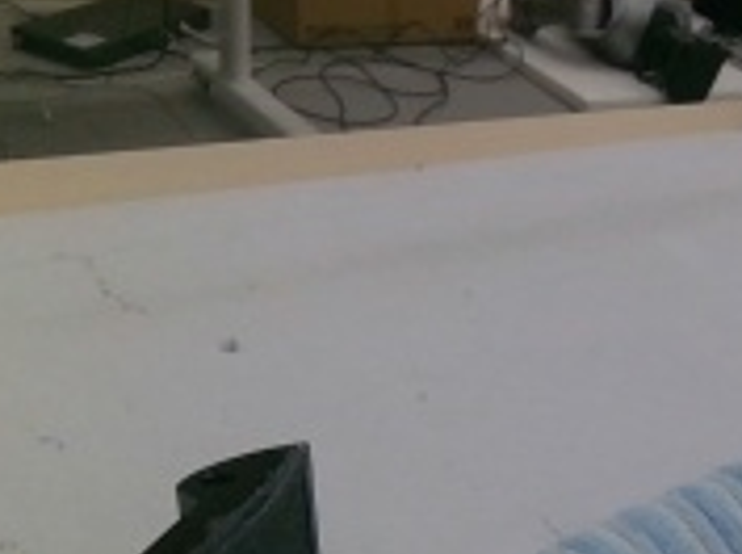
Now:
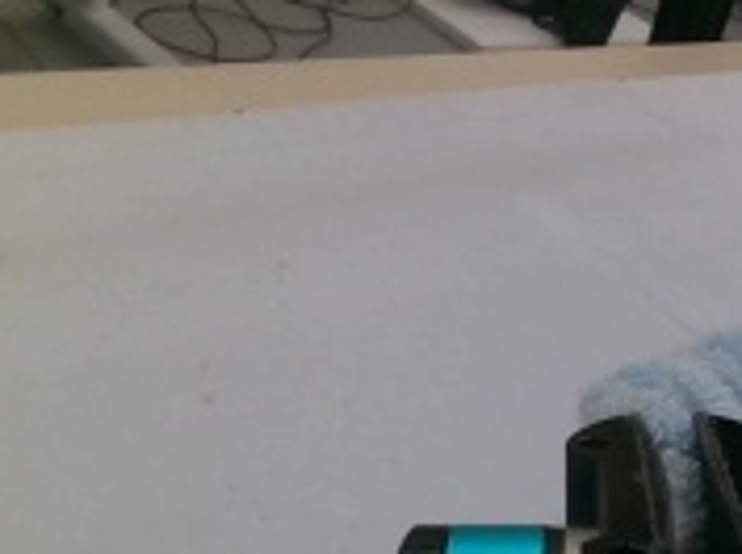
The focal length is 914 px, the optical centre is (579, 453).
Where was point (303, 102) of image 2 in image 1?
[471, 159]
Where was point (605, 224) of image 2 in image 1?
[734, 257]
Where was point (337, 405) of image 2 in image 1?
[523, 403]
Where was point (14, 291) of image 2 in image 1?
[268, 313]
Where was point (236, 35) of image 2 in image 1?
[362, 100]
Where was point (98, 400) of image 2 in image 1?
[340, 396]
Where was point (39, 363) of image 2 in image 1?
[294, 367]
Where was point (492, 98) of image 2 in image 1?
[629, 150]
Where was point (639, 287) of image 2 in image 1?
out of view
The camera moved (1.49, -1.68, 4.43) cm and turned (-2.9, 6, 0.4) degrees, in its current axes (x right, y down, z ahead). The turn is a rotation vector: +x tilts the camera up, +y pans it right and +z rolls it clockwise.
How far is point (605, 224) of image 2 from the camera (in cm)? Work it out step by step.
Match in image 1: (734, 257)
Lens distortion: small
Without the rotation = (734, 257) rotated by (2.9, -6, -0.4) degrees = (637, 210)
Parallax in x = 637 - 605 = 32 px
Pixels from centre = 637 - 579 = 58 px
Depth = (focal length * move right - pixels from centre * move ahead) / parallax = (914 * 1.49 - 58 * 4.43) / 32 = (1361.86 - 256.94) / 32 = 1104.92 / 32 = 34.5 cm
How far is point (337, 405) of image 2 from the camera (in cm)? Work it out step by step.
Match in image 1: (523, 403)
Lens distortion: small
Without the rotation = (523, 403) rotated by (2.9, -6, -0.4) degrees = (425, 356)
Parallax in x = 425 - 337 = 88 px
Pixels from centre = 425 - 579 = -154 px
Depth = (focal length * move right - pixels from centre * move ahead) / parallax = (914 * 1.49 - (-154) * 4.43) / 88 = (1361.86 - (-682.22)) / 88 = 2044.08 / 88 = 23.2 cm
